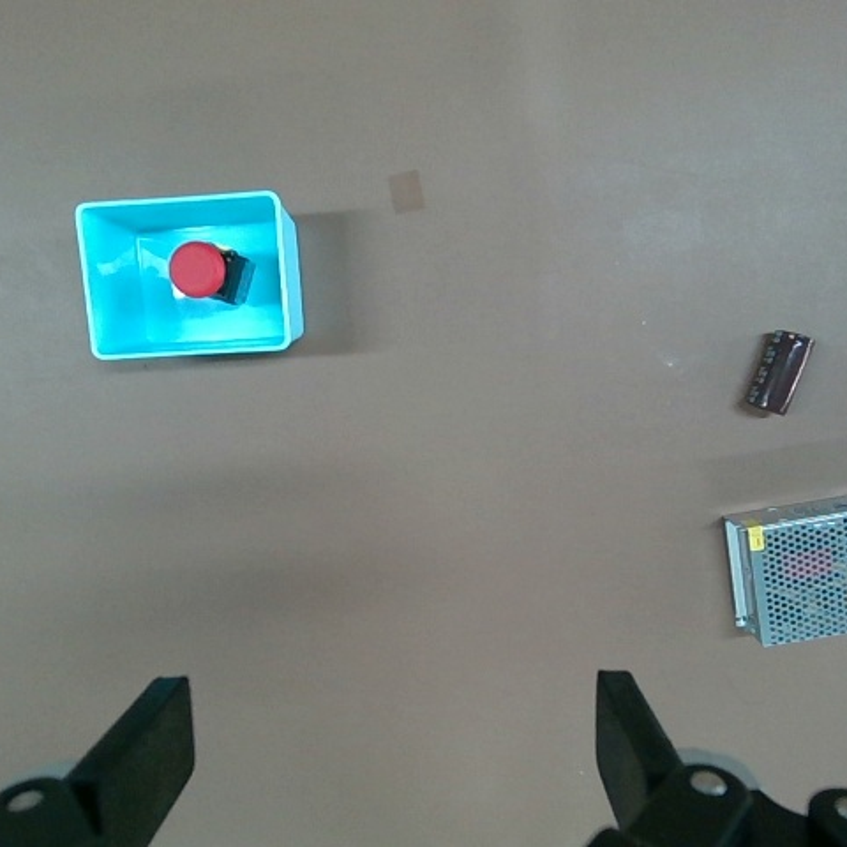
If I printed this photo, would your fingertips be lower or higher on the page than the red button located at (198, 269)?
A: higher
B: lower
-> B
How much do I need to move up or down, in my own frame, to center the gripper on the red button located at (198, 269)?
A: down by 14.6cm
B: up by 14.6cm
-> B
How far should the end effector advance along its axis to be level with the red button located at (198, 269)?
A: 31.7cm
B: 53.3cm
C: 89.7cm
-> A
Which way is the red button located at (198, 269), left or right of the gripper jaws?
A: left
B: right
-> A
